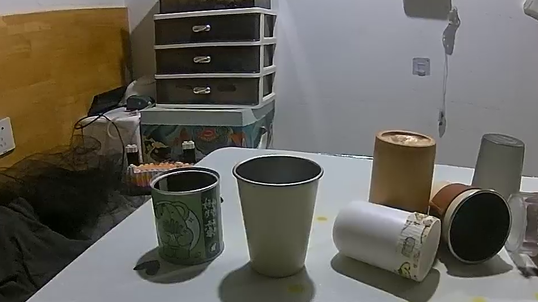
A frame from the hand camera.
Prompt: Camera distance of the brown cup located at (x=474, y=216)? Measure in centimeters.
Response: The brown cup located at (x=474, y=216) sits about 40 cm away.

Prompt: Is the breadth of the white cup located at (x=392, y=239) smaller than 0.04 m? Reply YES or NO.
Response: NO

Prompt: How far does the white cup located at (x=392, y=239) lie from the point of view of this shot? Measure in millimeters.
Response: The white cup located at (x=392, y=239) sits about 374 mm away.

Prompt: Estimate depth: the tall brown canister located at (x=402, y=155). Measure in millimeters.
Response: Roughly 408 mm from the viewpoint.

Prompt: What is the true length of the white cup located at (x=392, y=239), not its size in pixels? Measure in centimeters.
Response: Roughly 10 cm at its longest.

